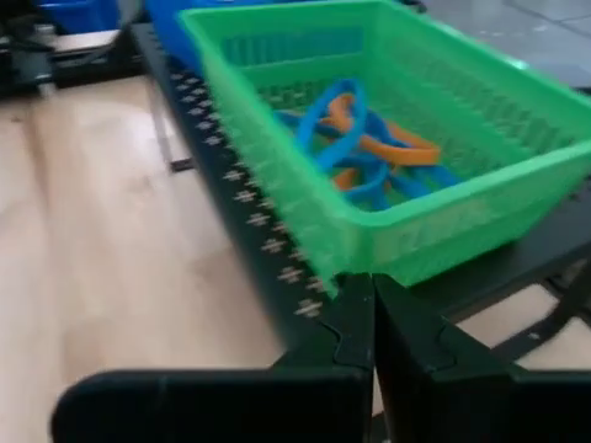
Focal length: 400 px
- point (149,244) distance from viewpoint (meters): 0.342
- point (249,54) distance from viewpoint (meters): 0.214
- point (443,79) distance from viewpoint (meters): 0.200
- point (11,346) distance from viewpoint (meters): 0.279
